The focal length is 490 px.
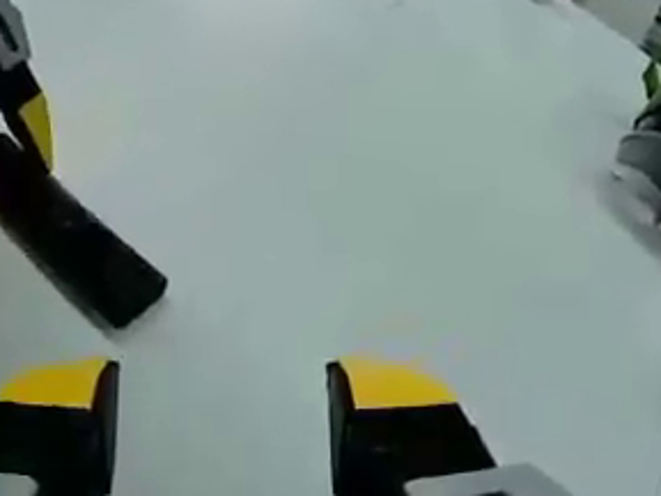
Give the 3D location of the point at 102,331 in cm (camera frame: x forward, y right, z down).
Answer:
(22.0, -11.1, 4.6)

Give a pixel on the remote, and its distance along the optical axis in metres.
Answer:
[65,244], 0.227 metres

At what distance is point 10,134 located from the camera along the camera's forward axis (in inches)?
10.35

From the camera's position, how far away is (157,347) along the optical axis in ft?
0.75

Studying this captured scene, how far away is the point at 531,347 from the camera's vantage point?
11.87 inches

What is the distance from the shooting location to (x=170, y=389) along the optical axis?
0.22 metres

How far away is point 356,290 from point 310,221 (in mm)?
55

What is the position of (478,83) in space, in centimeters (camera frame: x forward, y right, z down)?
(48.6, 16.7, -16.7)

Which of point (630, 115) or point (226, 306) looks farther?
point (630, 115)

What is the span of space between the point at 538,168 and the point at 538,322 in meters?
0.17

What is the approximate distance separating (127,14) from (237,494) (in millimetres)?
404

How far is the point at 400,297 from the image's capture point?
0.29 meters

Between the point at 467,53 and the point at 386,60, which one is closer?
the point at 386,60

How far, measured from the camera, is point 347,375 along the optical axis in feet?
0.36

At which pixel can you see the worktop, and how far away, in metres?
[411,168], 0.366 metres

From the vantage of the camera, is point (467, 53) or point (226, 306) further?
point (467, 53)

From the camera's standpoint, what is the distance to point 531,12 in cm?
72.2

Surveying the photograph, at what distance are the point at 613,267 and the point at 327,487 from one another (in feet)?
1.02

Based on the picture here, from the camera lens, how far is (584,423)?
0.910ft
